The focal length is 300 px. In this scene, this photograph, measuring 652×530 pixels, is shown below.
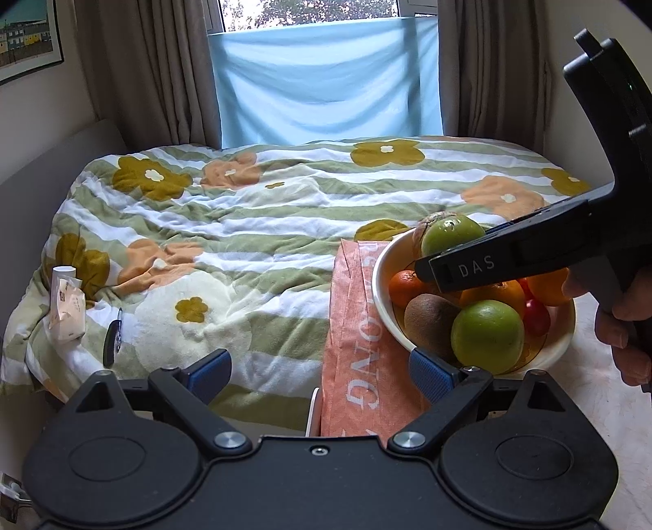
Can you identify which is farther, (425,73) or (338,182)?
(425,73)

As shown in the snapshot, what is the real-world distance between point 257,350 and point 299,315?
96mm

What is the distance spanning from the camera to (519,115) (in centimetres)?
111.3

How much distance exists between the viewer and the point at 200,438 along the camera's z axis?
61 millimetres

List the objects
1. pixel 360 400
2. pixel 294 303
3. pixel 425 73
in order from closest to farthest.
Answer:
pixel 360 400, pixel 294 303, pixel 425 73

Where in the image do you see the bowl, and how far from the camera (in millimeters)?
(385, 301), 256 millimeters

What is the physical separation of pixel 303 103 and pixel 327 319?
1.24 meters

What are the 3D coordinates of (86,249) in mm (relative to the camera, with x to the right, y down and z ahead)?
(-653, -96, 664)

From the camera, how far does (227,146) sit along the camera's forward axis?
1461mm

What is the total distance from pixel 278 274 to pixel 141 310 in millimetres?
310

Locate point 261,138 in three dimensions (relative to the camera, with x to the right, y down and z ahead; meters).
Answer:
(-0.305, -0.753, 1.433)

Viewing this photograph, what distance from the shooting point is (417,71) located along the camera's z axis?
3.906 feet

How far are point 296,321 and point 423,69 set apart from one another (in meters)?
1.42

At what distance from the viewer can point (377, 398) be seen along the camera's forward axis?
8.69 inches

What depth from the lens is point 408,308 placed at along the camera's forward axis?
241 mm

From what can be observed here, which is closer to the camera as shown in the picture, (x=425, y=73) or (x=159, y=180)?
(x=159, y=180)

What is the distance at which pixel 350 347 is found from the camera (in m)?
0.25

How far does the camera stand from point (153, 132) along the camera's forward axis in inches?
46.83
